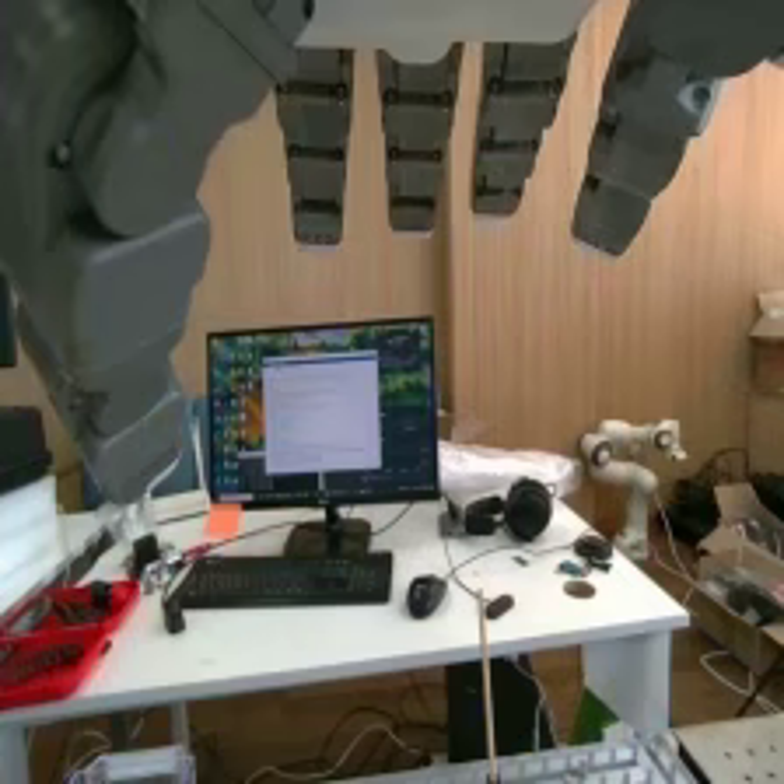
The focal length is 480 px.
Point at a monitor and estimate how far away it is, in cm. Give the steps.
Location: (323, 411)
Edges: (212, 424), (436, 415)
Apparent size = √((436 - 212)² + (424 - 415)²) = 224 px
Real size ≈ 53.0 cm
Distance = focal length × real size / apparent size = 480 × 53.0 / 224 = 113.6 cm
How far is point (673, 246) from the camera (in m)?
2.854
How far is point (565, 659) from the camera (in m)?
1.997
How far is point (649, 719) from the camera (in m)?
0.837
